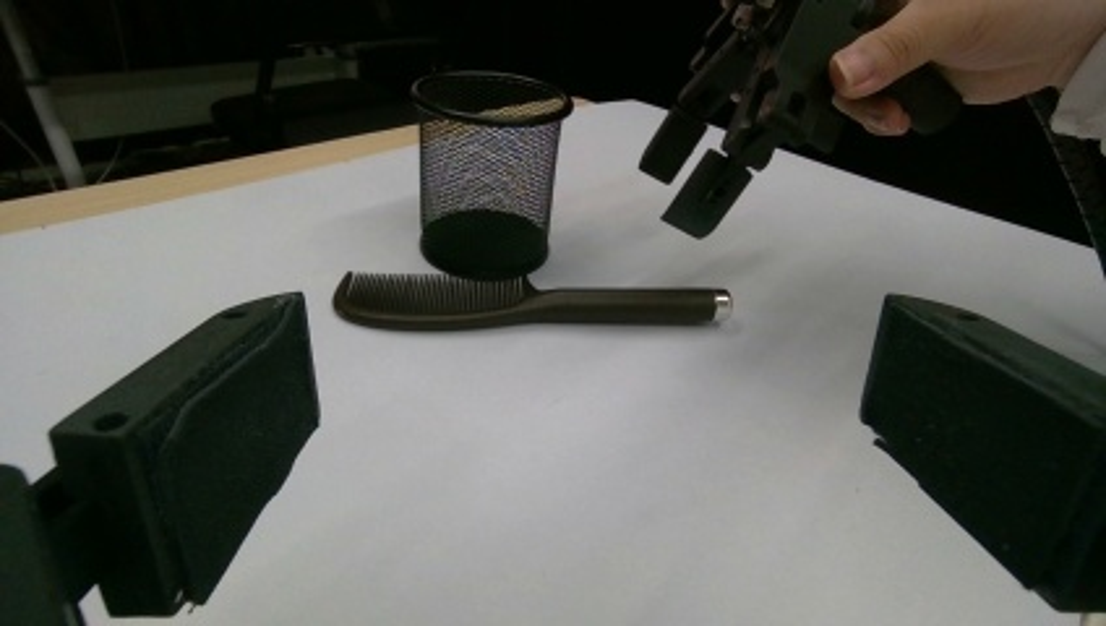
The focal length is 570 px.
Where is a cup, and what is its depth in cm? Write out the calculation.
Pixel: (502, 230)
Edges: (493, 74), (493, 277)
Apparent span = 277 - 74 = 203 px
Actual span ≈ 12.7 cm
Distance = focal length × actual span / apparent span = 570 × 12.7 / 203 = 35.7 cm
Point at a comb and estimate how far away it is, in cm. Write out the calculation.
Pixel: (382, 301)
Edges: (335, 300), (728, 311)
Apparent span = √((728 - 335)² + (311 - 300)²) = 393 px
Actual span ≈ 21.6 cm
Distance = focal length × actual span / apparent span = 570 × 21.6 / 393 = 31.3 cm
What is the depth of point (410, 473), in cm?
22.6
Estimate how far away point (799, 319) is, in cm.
34.7
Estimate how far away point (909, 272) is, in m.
0.413
